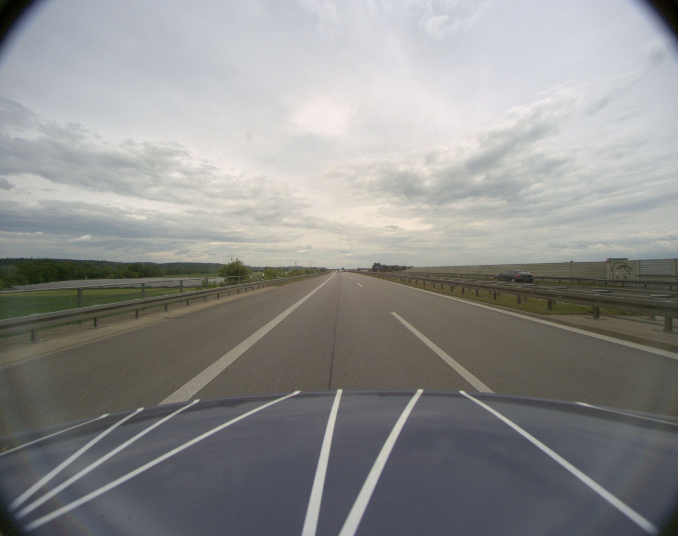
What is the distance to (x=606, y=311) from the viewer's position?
547 centimetres

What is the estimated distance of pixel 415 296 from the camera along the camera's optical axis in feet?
42.0

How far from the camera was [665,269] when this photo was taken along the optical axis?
16.7 metres

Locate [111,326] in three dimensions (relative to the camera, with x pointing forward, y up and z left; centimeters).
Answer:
(739, -173, 709)

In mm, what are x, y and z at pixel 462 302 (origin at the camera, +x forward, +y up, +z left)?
(10612, -1398, -5426)

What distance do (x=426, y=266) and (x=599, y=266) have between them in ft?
143

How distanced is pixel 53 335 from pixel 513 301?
15.6 metres

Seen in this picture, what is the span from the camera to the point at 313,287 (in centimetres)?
2267

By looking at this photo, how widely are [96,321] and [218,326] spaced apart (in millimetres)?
2933

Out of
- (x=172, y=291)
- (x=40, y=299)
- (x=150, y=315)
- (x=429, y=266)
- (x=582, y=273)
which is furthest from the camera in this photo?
(x=429, y=266)

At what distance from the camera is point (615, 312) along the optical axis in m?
5.23

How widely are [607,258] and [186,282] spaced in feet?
104

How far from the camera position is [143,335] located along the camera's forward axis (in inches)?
261

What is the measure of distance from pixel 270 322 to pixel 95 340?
4.31 meters

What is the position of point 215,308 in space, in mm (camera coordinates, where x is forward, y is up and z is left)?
(11046, -1762, 5790)

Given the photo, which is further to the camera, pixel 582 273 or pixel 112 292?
pixel 582 273

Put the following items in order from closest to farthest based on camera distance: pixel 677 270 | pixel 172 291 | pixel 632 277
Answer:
pixel 172 291 → pixel 677 270 → pixel 632 277

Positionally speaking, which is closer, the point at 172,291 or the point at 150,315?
the point at 150,315

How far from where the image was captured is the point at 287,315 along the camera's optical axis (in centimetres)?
891

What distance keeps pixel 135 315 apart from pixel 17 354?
9.60 ft

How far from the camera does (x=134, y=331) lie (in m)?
6.89

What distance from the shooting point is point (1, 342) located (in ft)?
15.0

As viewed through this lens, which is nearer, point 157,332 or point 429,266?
point 157,332
